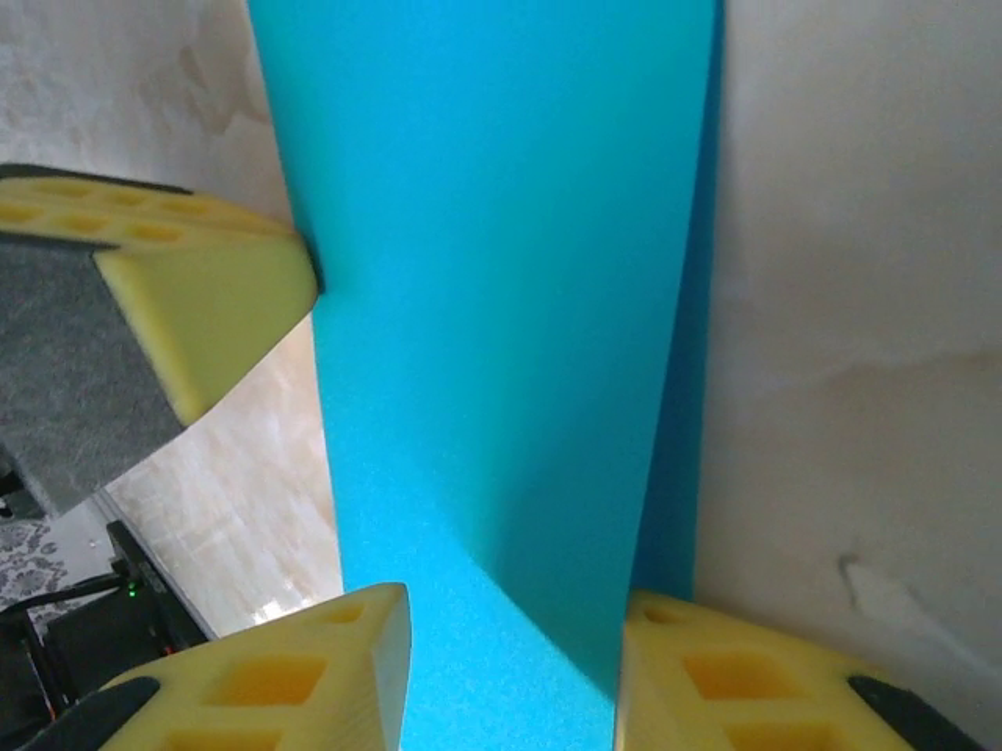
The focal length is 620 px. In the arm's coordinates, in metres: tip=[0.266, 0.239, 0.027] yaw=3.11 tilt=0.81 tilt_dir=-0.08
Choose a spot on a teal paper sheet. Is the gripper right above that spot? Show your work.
Teal paper sheet: at (492, 157)
Spot straight below the gripper: (557, 577)
Error right in the image ~ -0.017 m
Error up in the image ~ 0.064 m
Image right, in the arm's axes = (cos(yaw), sin(yaw)) = (cos(3.11), sin(3.11)) = (-1.000, 0.032)
Image up, in the arm's axes = (-sin(yaw), cos(yaw)) = (-0.032, -1.000)
Move = error right * image right + error up * image up = -0.017 * (-1.000, 0.032) + 0.064 * (-0.032, -1.000) = (0.015, -0.065) m
Goal = tip + move = (0.266, 0.239) + (0.015, -0.065) = (0.281, 0.174) m
Length of the move = sqrt(0.015**2 + (-0.065)**2) = 0.067 m
Lined up (within 0.02 m)? 0.067 >= 0.02, so no
